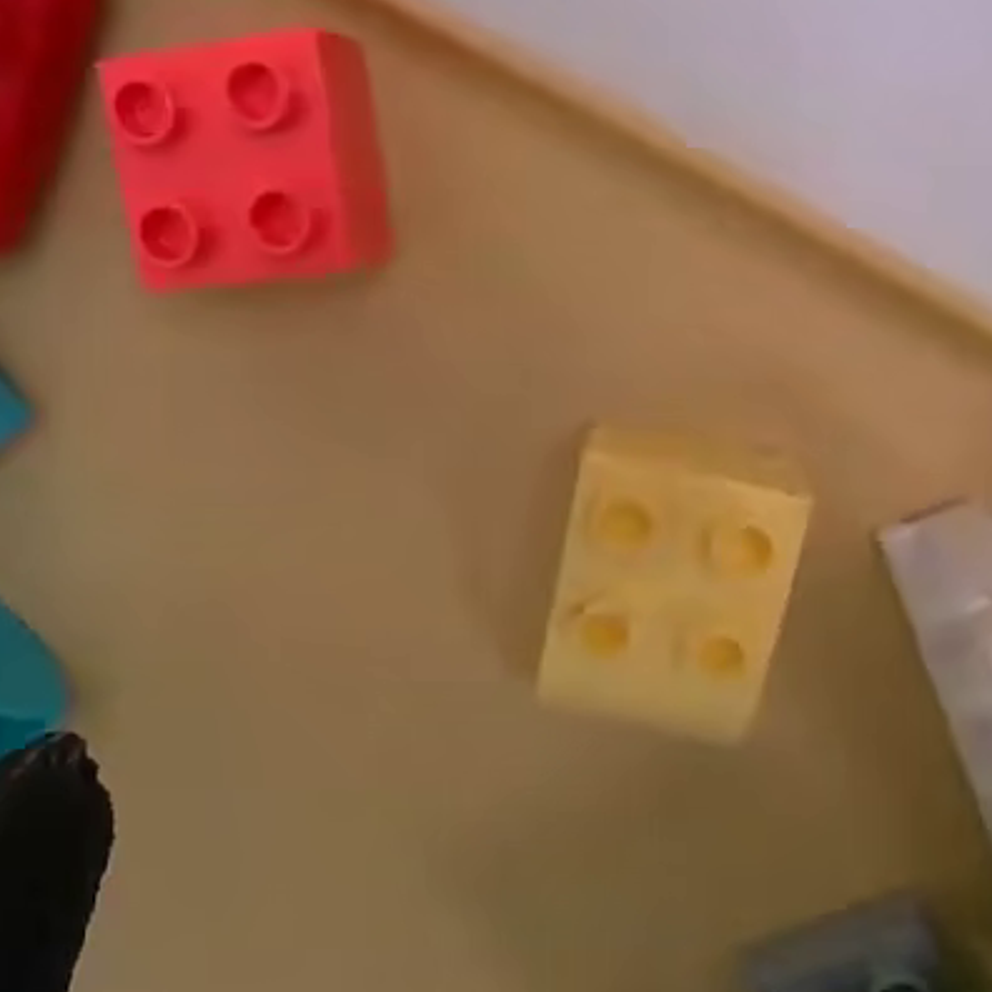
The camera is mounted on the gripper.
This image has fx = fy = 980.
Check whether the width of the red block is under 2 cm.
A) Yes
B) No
B
